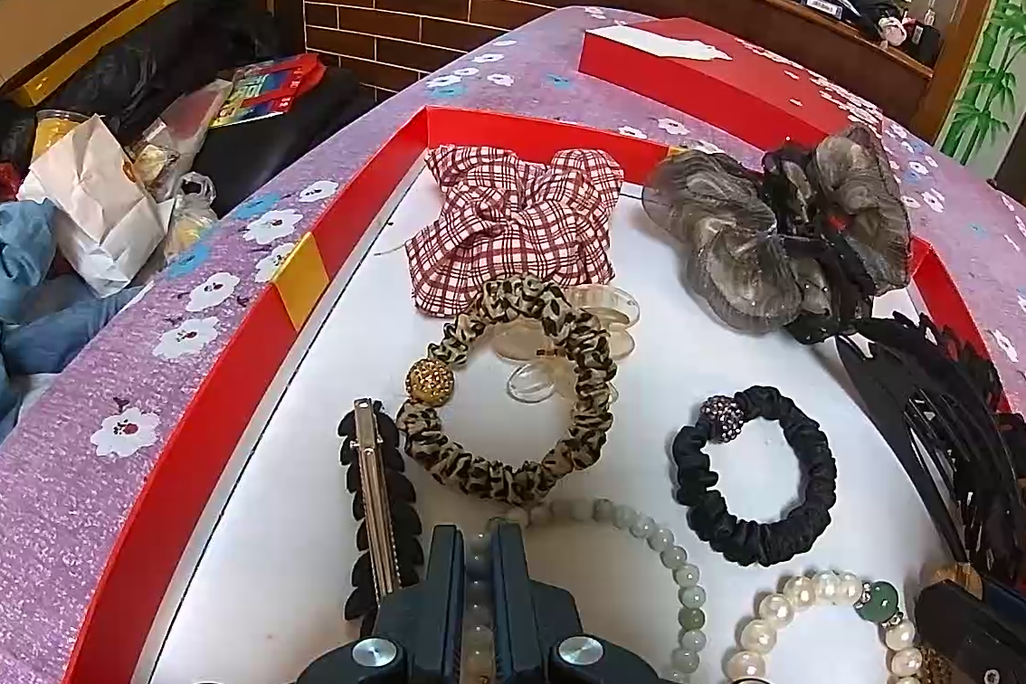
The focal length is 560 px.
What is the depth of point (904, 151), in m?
0.41
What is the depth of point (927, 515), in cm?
14.3
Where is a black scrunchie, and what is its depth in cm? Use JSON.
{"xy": [745, 542], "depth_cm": 12.8}
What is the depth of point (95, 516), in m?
0.12
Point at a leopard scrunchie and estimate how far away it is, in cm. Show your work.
Position in the image: (519, 297)
Endpoints: (444, 484), (588, 313)
Size in the image = √((588 - 444)² + (484 - 313)²) = 224 px
True size ≈ 5.5 cm
Distance = focal length · true size / size in the image = 560 · 5.5 / 224 = 13.8 cm
